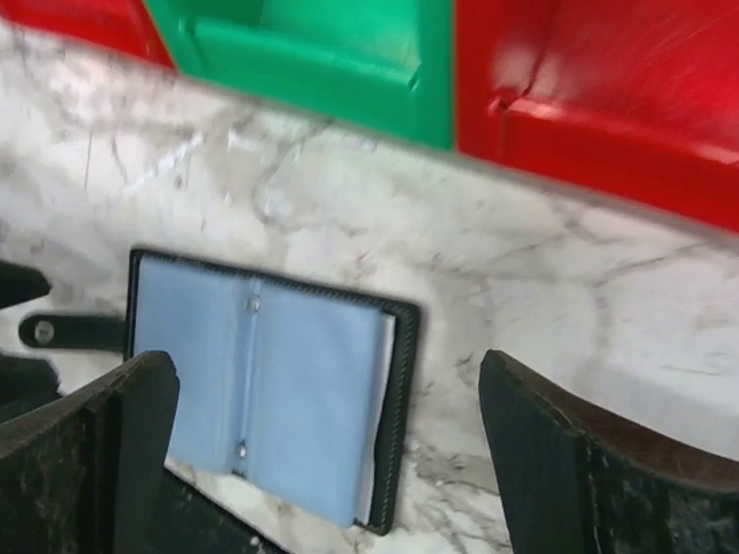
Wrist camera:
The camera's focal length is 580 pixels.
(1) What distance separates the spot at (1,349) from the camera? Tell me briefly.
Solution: 35.1 cm or so.
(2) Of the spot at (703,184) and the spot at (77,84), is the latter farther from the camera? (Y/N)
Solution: Y
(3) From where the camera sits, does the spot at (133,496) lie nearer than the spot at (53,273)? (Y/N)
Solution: Y
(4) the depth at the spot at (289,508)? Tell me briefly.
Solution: Around 27.0 cm.
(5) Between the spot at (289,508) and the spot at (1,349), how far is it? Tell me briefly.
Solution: 22.0 cm or so.
